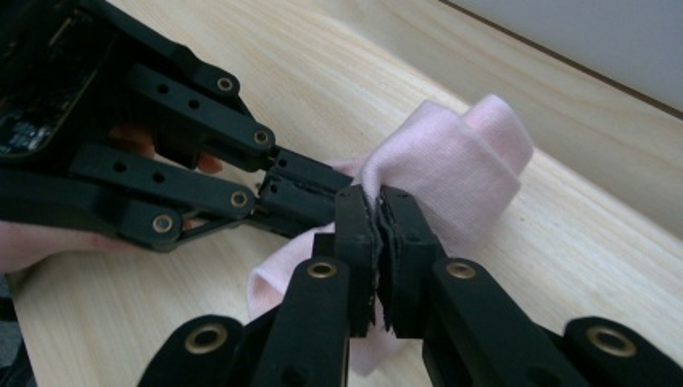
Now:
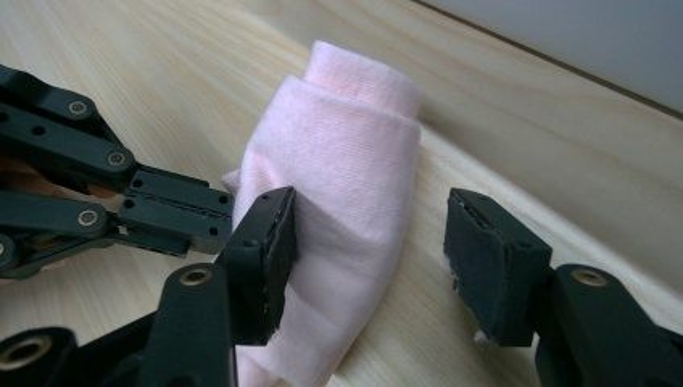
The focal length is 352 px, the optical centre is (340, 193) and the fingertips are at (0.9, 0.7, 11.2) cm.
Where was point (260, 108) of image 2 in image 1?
[345, 100]
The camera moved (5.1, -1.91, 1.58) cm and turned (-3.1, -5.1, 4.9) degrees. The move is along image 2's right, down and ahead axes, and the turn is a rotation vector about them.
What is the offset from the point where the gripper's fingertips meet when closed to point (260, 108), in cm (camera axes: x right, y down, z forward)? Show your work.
Same point in image 1: (345, 100)
Lens distortion: small
Without the rotation = (345, 100) rotated by (3.1, 5.1, -4.9) degrees = (368, 77)
Shift in x = 368 − 260 = 108 px
Pixels from centre = 368 − 340 = 28 px
Depth = (focal length × move right − pixels from centre × move ahead) / shift = (352 × 5.1 − 28 × 1.58) / 108 = (1795.2 − 44.24) / 108 = 1750.96 / 108 = 16.2 cm
Right of the camera = (x − centre x) × depth / focal length = (260 − 340) × 16.2 / 352 = -3.7 cm
Down from the camera = (y − centre y) × depth / focal length = (108 − 193) × 16.2 / 352 = -3.9 cm
From the fingertips = (right, down, depth) − fingertips = (-3.7, -3.9, 16.2) − (0.9, 0.7, 11.2) = (-4.6, -4.6, 5.0) cm
Is that point where the fingertips would close? no
